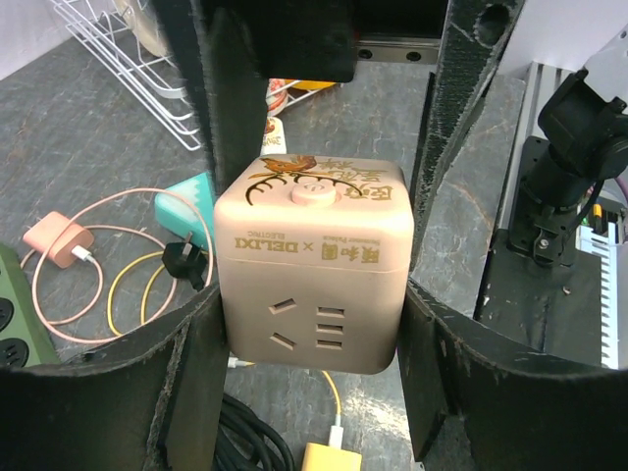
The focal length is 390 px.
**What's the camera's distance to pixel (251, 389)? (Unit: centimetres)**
~32.8 centimetres.

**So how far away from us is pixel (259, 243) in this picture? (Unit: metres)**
~0.106 metres.

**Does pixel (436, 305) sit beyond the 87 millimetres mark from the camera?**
Yes.

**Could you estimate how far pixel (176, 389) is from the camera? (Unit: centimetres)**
~8.5 centimetres.

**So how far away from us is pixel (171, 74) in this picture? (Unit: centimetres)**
~56.6 centimetres.

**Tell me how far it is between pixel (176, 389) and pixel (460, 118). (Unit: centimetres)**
~10.3 centimetres.

